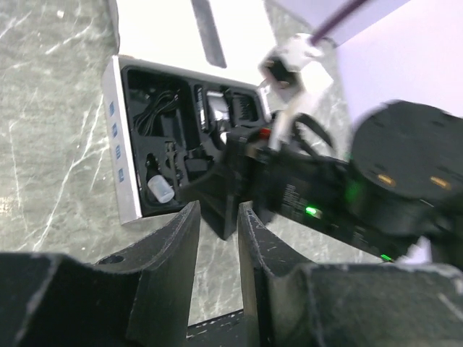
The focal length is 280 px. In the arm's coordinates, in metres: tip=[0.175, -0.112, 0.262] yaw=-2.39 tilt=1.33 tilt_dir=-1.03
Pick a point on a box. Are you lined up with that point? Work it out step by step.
Box: pixel (185, 50)
Going straight down, the gripper lands at: (87, 248)
Gap right in the image ~ 0.069 m
Gap up in the image ~ 0.294 m
Image right, in the arm's axes = (cos(yaw), sin(yaw)) = (cos(-2.39), sin(-2.39)) = (-0.731, -0.683)
Image up, in the arm's axes = (-sin(yaw), cos(yaw)) = (0.683, -0.731)
Move = gap right * image right + gap up * image up = 0.069 * (-0.731, -0.683) + 0.294 * (0.683, -0.731) = (0.150, -0.262) m
Goal = tip + move = (0.175, -0.112) + (0.150, -0.262) = (0.325, -0.374) m
Length of the move = sqrt(0.150**2 + (-0.262)**2) = 0.302 m
Lined up (within 0.02 m)? 0.302 >= 0.02, so no
